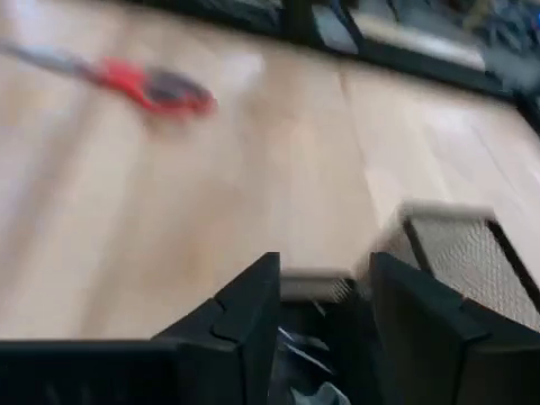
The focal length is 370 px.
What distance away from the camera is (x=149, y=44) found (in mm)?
387

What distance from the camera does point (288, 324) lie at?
0.209 m

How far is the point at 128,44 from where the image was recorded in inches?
14.84

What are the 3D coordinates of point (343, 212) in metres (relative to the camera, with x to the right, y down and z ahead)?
(0.061, 0.008, 0.299)

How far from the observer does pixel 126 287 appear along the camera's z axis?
8.45 inches

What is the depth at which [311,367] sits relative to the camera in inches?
7.66

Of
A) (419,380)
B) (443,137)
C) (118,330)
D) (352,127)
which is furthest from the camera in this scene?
(443,137)

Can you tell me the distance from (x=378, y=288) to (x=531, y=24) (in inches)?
171.85

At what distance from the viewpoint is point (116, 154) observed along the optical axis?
278mm

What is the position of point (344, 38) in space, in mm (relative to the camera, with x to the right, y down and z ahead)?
(99, -217, 476)

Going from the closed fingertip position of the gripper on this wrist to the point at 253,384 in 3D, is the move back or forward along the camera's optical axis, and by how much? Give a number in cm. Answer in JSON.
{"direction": "back", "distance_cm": 4.0}

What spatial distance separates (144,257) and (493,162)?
1.297 ft

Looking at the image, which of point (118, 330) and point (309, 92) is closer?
point (118, 330)

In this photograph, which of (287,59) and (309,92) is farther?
(287,59)

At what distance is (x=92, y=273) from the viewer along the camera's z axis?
21.5cm

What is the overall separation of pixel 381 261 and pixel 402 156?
0.306 m

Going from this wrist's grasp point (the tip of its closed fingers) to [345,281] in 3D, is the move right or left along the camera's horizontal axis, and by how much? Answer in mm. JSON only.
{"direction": "right", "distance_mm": 29}

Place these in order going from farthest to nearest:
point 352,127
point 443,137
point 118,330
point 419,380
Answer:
point 443,137 → point 352,127 → point 118,330 → point 419,380

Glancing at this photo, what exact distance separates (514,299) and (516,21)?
4.265m

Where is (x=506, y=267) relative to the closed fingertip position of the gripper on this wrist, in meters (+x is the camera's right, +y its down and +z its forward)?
(0.091, 0.011, 0.050)

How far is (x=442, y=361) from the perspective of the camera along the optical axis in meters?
0.062

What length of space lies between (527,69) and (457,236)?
151.16 inches

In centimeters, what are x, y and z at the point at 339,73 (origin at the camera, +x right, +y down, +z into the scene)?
(8.8, -16.3, 45.6)

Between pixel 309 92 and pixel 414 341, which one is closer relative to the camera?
pixel 414 341

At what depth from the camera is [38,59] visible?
0.326m

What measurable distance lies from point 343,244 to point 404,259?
0.113 meters

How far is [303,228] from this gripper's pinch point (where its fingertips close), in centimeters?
16.8
